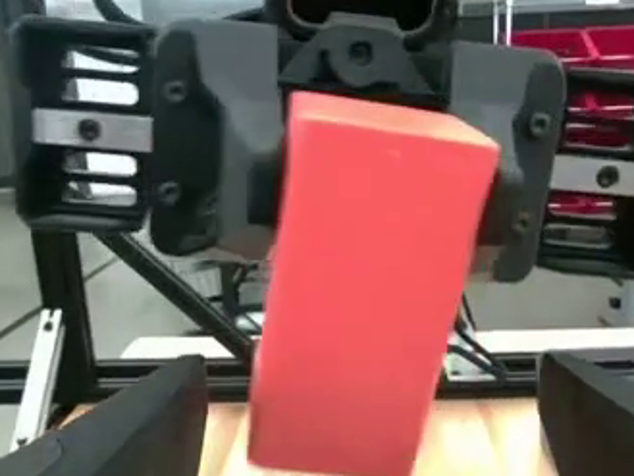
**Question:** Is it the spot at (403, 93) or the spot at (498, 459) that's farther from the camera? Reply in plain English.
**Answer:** Looks like the spot at (498, 459).

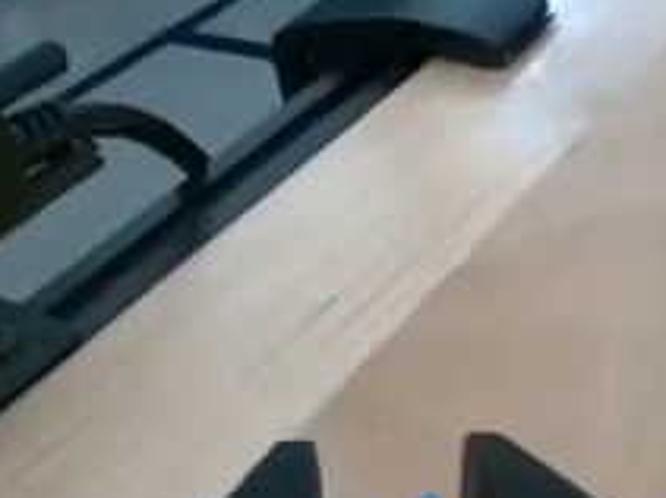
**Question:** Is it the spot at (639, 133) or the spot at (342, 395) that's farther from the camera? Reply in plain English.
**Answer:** Looks like the spot at (639, 133).

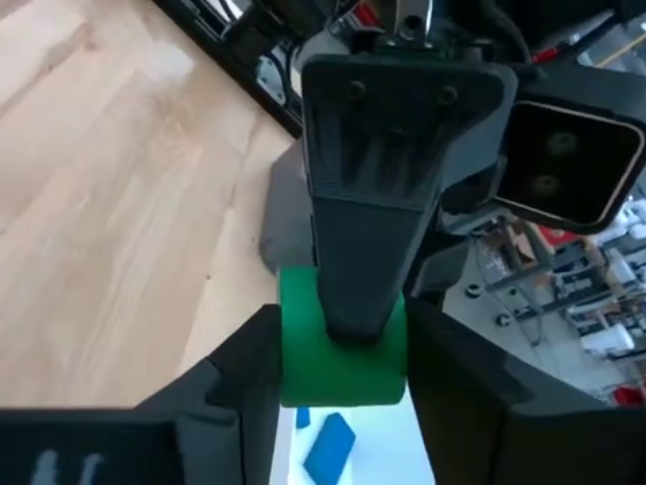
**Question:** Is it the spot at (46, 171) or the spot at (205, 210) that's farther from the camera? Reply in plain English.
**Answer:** Looks like the spot at (205, 210).

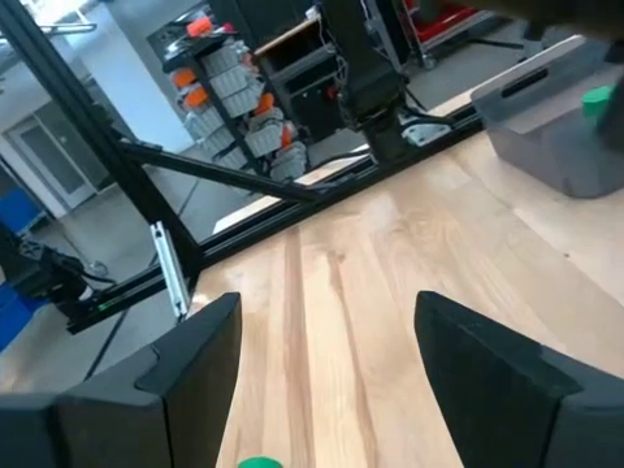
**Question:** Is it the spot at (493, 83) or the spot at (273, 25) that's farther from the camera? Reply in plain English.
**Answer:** Looks like the spot at (273, 25).

